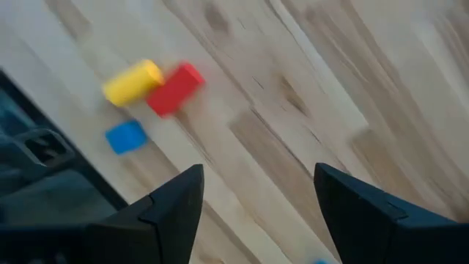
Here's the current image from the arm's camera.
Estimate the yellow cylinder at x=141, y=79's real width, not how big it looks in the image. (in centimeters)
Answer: 3.2 cm.
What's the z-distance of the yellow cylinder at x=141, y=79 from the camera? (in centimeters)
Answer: 25.7 cm.
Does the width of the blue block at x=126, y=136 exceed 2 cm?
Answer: Yes.
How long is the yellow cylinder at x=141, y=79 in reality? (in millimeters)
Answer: 66 mm.
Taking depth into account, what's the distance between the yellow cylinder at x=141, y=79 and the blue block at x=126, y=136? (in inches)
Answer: 2.7 in.
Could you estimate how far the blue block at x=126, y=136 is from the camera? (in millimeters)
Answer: 275 mm.
